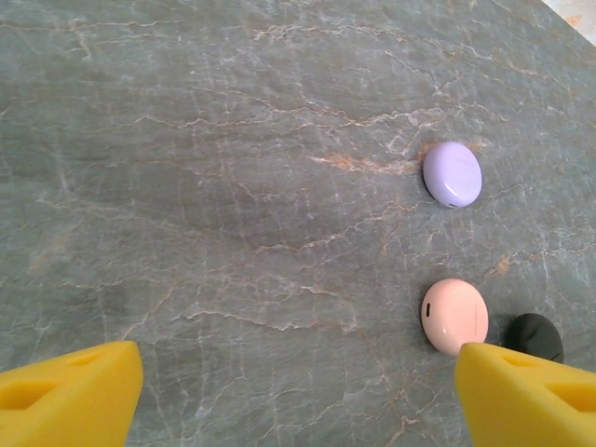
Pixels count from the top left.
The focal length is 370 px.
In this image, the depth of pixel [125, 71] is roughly 7.2 inches.
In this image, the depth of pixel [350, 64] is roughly 10.1 inches.
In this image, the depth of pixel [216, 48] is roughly 8.2 inches.
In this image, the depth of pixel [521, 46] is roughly 15.2 inches.
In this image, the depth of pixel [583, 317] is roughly 13.2 inches.
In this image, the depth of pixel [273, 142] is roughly 8.4 inches.
